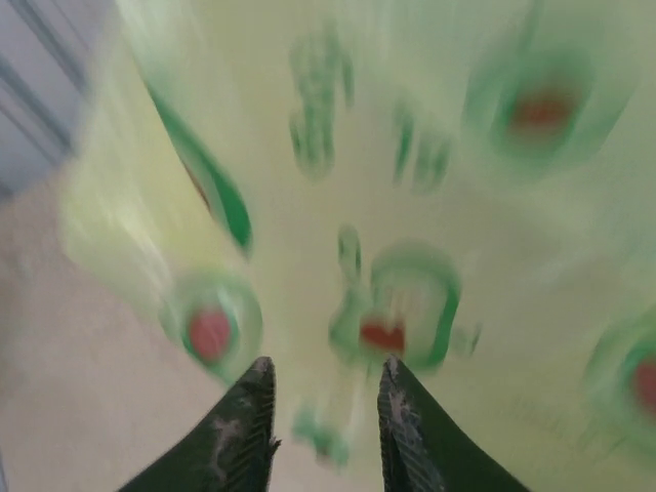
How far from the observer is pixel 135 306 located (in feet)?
1.11

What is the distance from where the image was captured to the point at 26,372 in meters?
0.33

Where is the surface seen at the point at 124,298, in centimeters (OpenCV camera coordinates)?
(-17.5, 4.8, 34.9)

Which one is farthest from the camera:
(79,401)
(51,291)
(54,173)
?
(54,173)

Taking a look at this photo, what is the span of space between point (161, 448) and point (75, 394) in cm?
9.6

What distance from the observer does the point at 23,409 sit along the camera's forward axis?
0.997 ft

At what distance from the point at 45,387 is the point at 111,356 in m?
0.06

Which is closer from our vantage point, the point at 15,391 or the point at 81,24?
the point at 15,391

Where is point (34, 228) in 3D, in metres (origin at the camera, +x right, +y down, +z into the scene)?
(-0.334, -0.018, 0.459)

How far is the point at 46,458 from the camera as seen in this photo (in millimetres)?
273

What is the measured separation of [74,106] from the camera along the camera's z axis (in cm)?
58.3

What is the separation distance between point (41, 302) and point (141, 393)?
17.0 cm

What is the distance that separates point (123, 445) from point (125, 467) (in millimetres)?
15

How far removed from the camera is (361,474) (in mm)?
217

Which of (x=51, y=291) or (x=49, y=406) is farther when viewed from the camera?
(x=51, y=291)

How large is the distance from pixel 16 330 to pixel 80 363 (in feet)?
0.31

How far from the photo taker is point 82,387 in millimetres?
302

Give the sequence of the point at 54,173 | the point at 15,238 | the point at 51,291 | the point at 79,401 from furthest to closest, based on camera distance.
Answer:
the point at 54,173 > the point at 15,238 > the point at 51,291 > the point at 79,401

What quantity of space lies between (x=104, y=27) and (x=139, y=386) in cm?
52.5

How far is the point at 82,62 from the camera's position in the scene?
56.6 centimetres

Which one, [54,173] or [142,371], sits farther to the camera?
[54,173]

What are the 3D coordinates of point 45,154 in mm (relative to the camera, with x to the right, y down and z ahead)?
(-411, -131, 587)

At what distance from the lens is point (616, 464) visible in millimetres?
188
